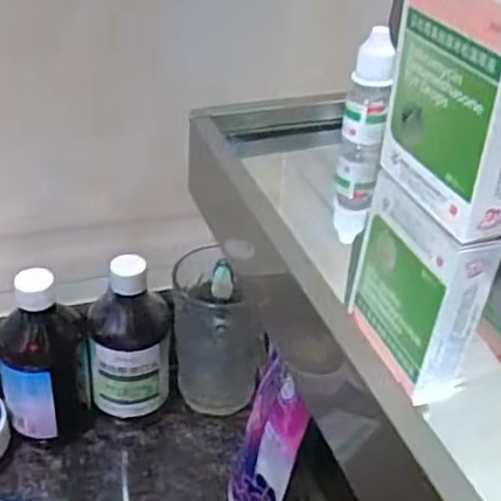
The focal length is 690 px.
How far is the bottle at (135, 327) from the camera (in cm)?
53.9
